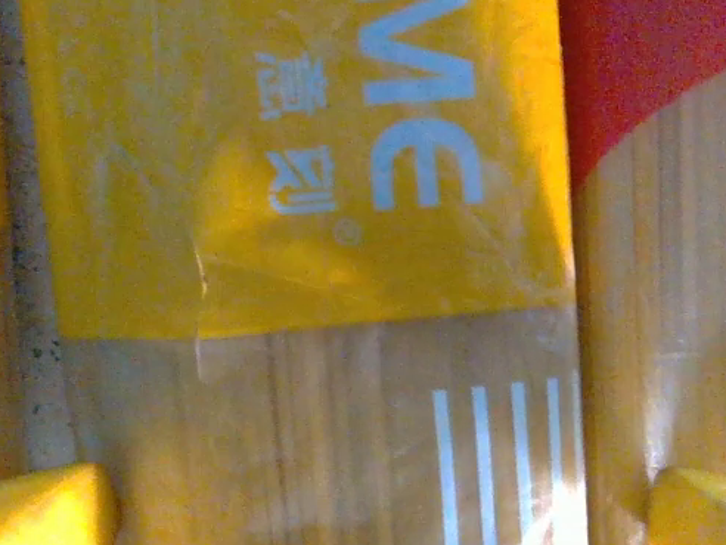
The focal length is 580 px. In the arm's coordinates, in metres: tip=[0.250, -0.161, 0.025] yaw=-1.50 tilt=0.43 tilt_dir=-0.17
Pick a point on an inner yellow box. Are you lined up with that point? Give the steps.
Inner yellow box: at (310, 154)
Where the gripper would land: (378, 496)
Error right in the image ≈ -0.009 m
Error up in the image ≈ 0.053 m
Image right, in the arm's axes = (cos(yaw), sin(yaw)) = (cos(-1.50), sin(-1.50)) = (0.071, -0.997)
Image up, in the arm's axes = (-sin(yaw), cos(yaw)) = (0.997, 0.071)
Move = error right * image right + error up * image up = -0.009 * (0.071, -0.997) + 0.053 * (0.997, 0.071) = (0.052, 0.013) m
New position = tip + move = (0.250, -0.161) + (0.052, 0.013) = (0.302, -0.148) m
Length of the move = sqrt(0.052^2 + 0.013^2) = 0.054 m
Lined up (within 0.02 m)? 0.054 >= 0.02, so no
